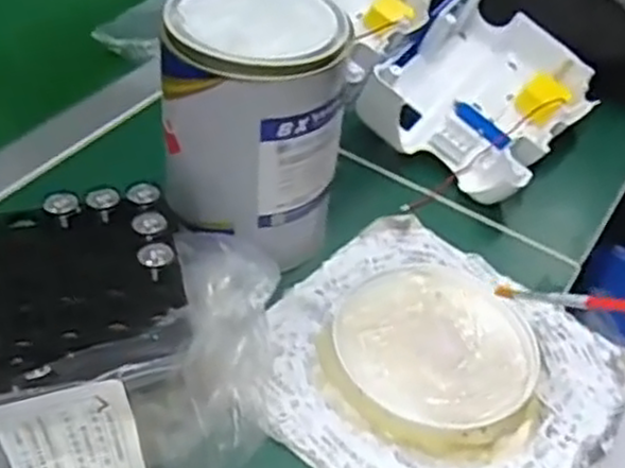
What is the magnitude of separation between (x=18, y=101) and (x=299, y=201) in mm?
872

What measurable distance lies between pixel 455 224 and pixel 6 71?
33.50 inches

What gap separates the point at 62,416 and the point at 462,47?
485mm

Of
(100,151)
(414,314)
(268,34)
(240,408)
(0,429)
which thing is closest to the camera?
(0,429)

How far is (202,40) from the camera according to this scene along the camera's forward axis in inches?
15.92

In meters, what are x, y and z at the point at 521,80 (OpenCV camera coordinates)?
(0.180, -0.133, 0.673)

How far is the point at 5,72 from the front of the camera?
3.799 ft

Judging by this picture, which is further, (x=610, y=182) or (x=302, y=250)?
(x=610, y=182)

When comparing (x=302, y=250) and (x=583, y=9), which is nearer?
(x=302, y=250)

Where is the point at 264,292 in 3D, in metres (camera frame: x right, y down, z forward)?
(-0.024, 0.029, 0.386)

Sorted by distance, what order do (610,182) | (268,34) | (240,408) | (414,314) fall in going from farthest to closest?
(610,182) → (414,314) → (268,34) → (240,408)

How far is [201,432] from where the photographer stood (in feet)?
1.21

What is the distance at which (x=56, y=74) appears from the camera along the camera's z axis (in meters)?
1.20

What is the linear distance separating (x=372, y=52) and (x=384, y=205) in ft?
0.48

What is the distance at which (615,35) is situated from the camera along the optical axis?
0.68 meters

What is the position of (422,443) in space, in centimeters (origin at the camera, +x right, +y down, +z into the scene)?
(6.0, 11.3, 41.6)

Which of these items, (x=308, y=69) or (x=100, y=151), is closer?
(x=308, y=69)

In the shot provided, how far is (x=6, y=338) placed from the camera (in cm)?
36.1

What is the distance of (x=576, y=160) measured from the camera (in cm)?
64.4

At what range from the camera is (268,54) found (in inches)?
15.99

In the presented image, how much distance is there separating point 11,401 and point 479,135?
0.40m

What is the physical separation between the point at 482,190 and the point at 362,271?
12.6 centimetres

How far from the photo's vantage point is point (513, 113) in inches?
25.16
